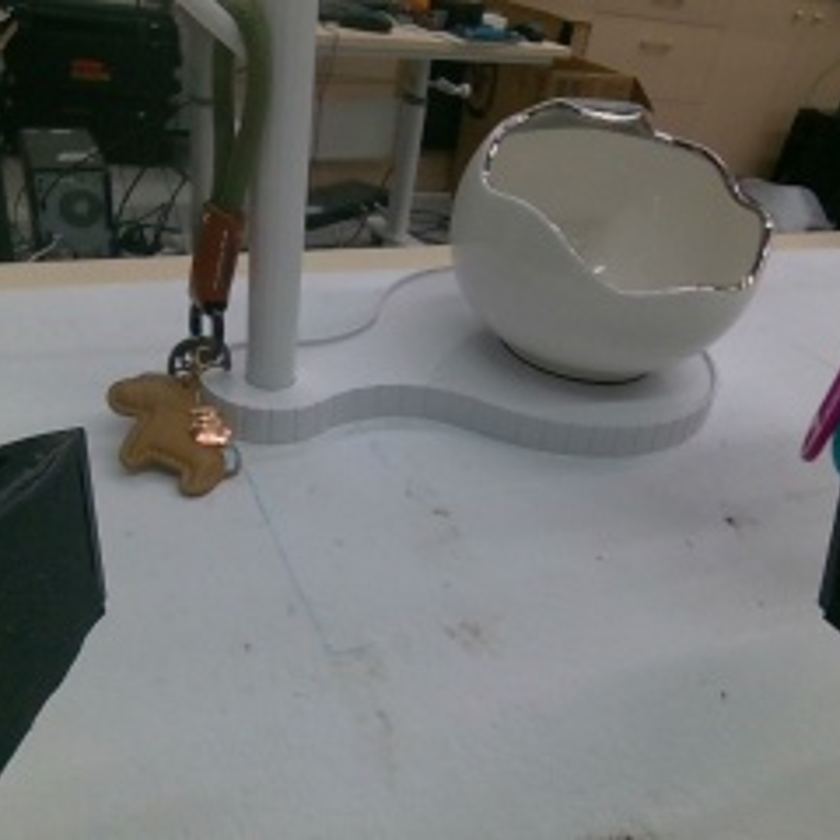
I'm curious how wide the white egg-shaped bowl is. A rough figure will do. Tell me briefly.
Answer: In reality, the white egg-shaped bowl is 0.13 meters wide.
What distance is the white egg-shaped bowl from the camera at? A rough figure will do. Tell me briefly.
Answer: In this image, the depth of the white egg-shaped bowl is roughly 0.38 meters.
